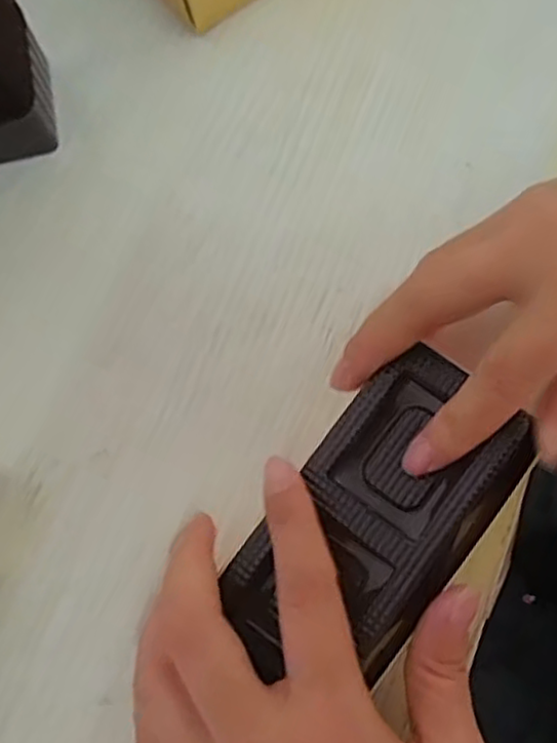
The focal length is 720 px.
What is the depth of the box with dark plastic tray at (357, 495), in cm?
21.9
